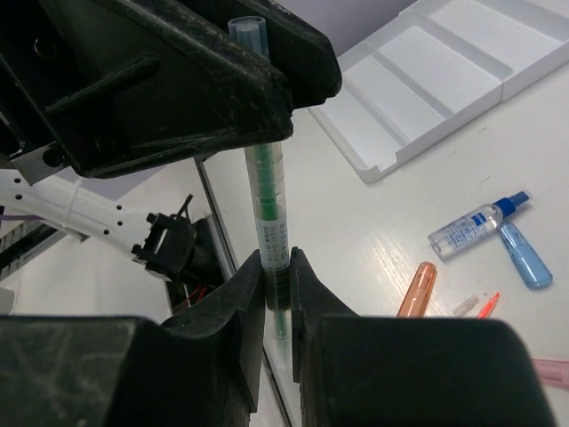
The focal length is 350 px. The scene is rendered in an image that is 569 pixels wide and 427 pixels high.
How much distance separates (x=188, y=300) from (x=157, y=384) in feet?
1.851

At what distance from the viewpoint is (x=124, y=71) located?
0.089 m

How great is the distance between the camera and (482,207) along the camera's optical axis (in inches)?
17.04

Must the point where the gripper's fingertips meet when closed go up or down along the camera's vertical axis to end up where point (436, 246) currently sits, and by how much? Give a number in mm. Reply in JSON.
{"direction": "down", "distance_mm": 27}

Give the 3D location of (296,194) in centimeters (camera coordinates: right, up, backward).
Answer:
(0.7, 2.8, -59.5)

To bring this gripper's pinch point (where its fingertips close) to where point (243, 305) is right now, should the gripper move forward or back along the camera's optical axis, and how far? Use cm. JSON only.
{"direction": "back", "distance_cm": 6.2}

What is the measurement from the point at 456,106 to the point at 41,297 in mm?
891

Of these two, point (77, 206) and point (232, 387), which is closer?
point (232, 387)

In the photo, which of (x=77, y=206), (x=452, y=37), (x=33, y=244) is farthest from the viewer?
(x=33, y=244)

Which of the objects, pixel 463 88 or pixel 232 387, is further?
pixel 463 88

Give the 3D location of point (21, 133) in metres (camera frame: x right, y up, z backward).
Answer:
(-0.089, 0.025, -0.113)

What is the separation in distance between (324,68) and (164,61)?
37 millimetres

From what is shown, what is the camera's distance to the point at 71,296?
69.9cm

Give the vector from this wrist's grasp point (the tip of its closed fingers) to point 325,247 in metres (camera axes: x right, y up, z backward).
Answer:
(0.056, -0.036, -0.376)

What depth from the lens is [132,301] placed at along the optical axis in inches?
24.75

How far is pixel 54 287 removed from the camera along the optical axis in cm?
73.5

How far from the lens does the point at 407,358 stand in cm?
3.1

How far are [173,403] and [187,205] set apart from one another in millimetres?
642

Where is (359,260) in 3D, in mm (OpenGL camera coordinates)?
(95, -70, -494)

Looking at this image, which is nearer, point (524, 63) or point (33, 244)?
point (524, 63)

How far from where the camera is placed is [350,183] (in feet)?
1.841

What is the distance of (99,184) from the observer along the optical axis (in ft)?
2.432

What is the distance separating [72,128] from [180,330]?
0.077 m

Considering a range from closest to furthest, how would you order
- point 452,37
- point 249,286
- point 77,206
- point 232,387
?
point 232,387
point 249,286
point 77,206
point 452,37

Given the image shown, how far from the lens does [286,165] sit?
63.7 centimetres

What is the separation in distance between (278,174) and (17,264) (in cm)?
99.3

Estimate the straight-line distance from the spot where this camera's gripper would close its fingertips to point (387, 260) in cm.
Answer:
35.8
